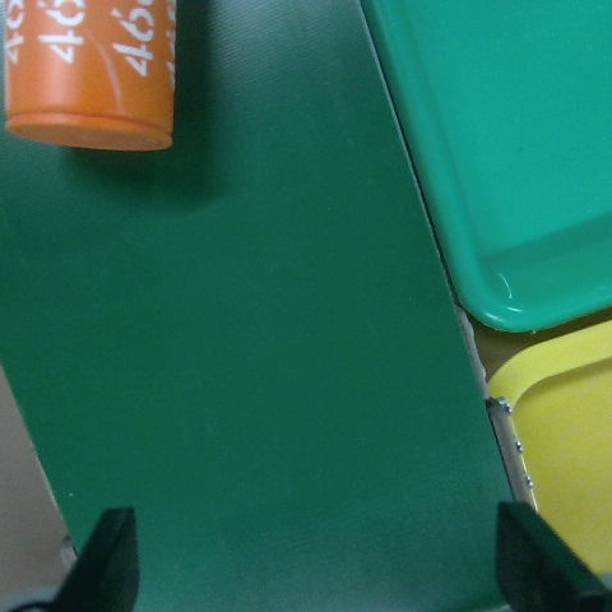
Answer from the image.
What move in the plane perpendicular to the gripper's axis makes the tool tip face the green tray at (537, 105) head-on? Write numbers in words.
Right: ten centimetres; up: thirteen centimetres
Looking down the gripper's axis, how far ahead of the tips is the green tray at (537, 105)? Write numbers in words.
Eleven centimetres
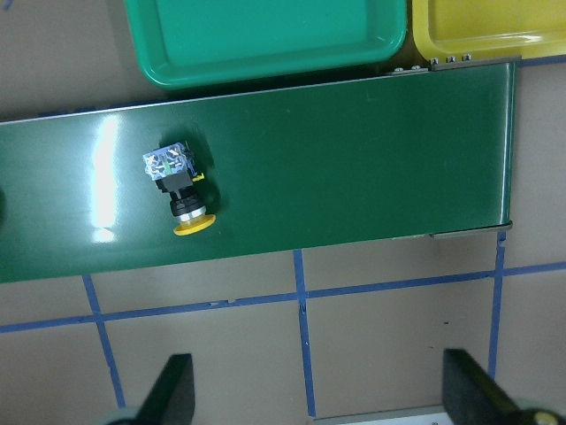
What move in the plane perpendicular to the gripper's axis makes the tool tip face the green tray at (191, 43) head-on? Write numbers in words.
Left: ten centimetres; up: nineteen centimetres
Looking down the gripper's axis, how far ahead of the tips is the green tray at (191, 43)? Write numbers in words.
Twenty-six centimetres
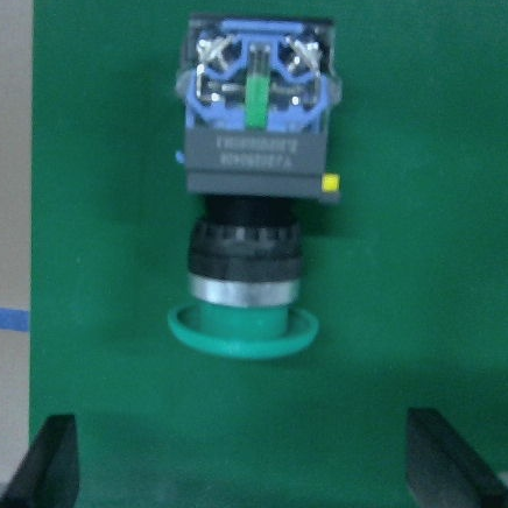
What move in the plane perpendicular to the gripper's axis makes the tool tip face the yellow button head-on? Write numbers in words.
Right: two centimetres; up: seven centimetres
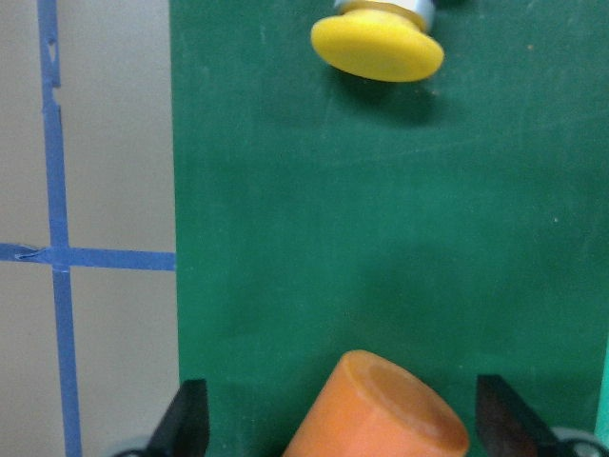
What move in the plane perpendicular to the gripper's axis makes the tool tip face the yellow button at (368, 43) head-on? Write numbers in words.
Right: one centimetre; up: eleven centimetres
